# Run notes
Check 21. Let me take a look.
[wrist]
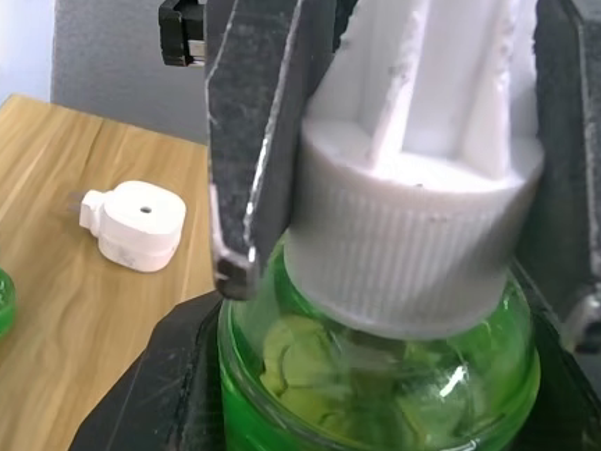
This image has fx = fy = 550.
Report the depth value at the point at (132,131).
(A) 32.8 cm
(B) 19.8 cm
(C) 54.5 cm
(C) 54.5 cm
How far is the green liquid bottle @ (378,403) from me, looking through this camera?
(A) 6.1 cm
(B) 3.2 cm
(A) 6.1 cm
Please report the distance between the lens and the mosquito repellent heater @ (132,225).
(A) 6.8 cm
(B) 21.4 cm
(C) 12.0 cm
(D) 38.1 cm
(D) 38.1 cm
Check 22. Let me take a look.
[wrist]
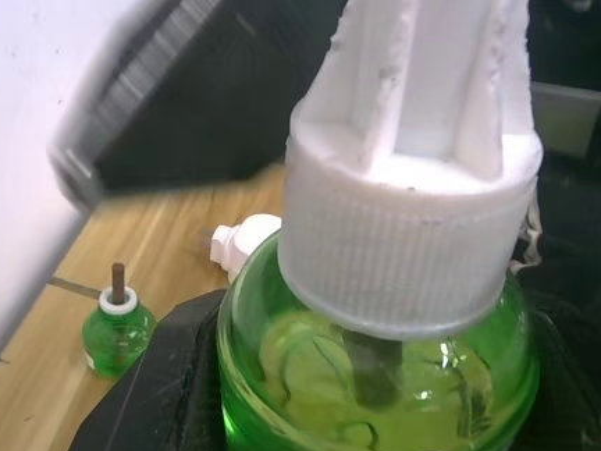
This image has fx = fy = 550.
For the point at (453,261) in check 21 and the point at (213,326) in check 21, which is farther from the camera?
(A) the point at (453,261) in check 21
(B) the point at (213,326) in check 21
(B) the point at (213,326) in check 21
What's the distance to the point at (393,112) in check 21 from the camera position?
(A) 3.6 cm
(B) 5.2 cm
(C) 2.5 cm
(B) 5.2 cm
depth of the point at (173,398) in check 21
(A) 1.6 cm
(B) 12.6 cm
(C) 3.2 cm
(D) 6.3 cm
(D) 6.3 cm
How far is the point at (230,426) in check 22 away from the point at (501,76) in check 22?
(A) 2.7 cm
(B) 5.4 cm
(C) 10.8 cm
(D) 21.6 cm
(B) 5.4 cm
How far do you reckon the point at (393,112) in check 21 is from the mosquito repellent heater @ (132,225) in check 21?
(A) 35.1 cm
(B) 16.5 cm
(A) 35.1 cm
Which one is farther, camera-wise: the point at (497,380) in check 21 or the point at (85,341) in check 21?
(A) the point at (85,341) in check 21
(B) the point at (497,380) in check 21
(A) the point at (85,341) in check 21
